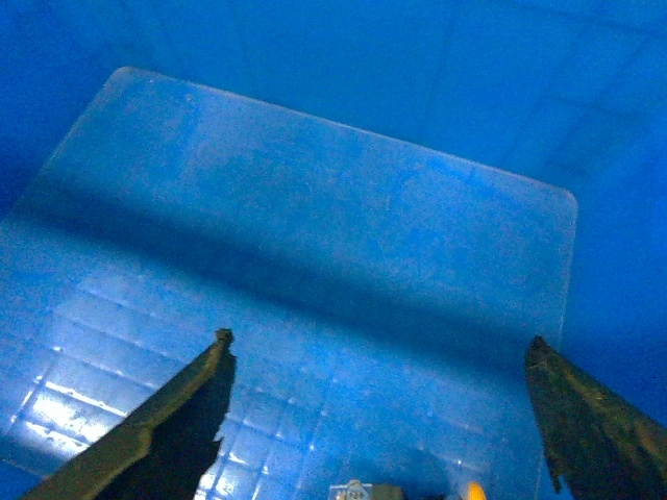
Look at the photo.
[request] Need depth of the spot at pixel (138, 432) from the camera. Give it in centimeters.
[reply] Around 6.9cm
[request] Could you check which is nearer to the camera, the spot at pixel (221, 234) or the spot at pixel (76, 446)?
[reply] The spot at pixel (76, 446)
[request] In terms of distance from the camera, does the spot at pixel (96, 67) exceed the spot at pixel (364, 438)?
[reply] Yes
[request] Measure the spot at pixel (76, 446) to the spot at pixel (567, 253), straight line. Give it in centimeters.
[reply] Around 33.9cm
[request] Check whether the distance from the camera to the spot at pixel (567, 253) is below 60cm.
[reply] Yes
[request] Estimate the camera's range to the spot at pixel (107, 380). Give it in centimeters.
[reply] Around 26.4cm
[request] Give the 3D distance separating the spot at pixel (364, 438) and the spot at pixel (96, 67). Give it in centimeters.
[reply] Around 34.6cm
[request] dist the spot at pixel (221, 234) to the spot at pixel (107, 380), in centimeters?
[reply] Around 11.9cm
